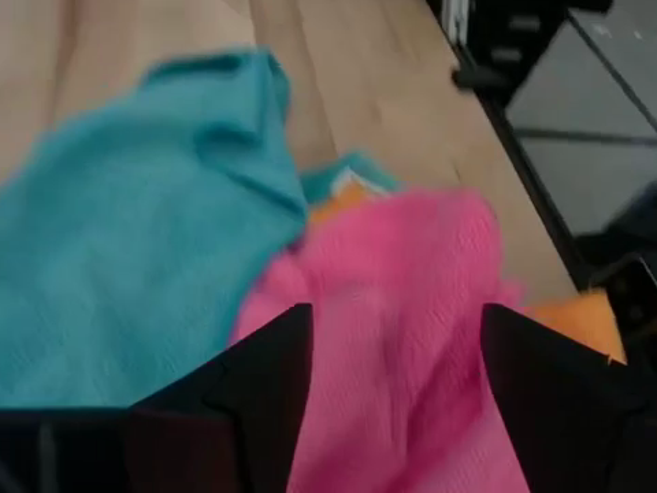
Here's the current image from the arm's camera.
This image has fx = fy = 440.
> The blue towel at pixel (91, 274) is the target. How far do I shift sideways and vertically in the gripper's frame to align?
left 141 millimetres / down 28 millimetres
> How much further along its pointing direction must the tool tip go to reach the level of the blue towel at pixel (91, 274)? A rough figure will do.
98 millimetres
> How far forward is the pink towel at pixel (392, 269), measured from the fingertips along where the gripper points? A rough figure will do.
88 millimetres
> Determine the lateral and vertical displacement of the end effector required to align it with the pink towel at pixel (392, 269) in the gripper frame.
right 3 millimetres / down 20 millimetres
